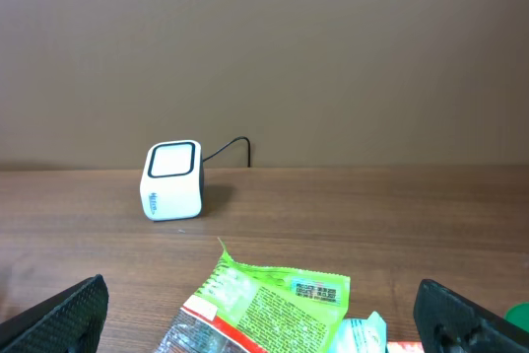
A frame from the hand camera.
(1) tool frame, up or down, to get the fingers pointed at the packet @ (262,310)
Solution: down
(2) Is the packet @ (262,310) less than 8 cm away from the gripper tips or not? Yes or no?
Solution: no
